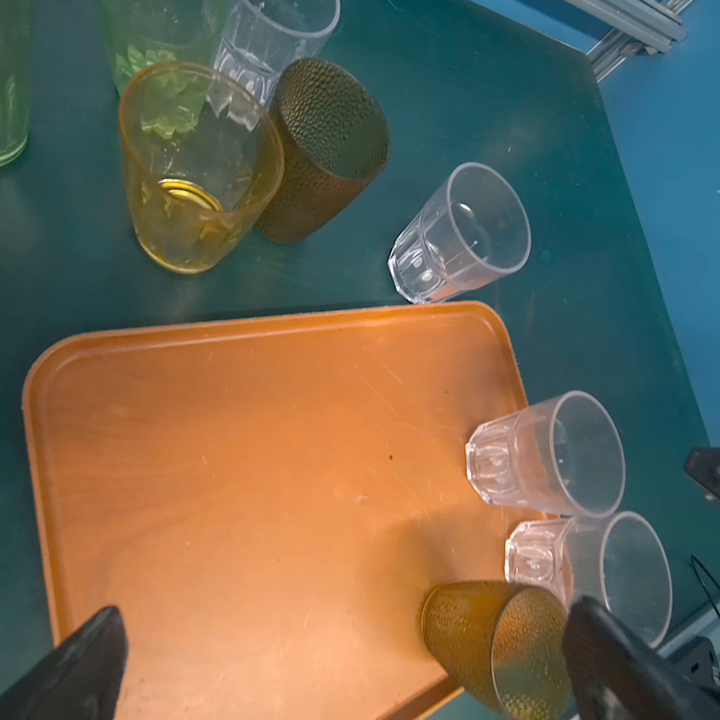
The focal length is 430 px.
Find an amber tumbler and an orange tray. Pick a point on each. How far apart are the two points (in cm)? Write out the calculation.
Amber tumbler: pixel (325, 112), depth ≈ 25.7 cm
Orange tray: pixel (256, 499), depth ≈ 28.1 cm
Gap in the image plane ≈ 22.4 cm
Depth gap = 28.1 - 25.7 = 2.4 cm
Total distance = √(gap in the image plane² + depth gap²) = √(22.4² + 2.4²) = 22.5 cm
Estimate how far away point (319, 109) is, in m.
0.254
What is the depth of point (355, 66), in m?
0.419
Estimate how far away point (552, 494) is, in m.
0.294
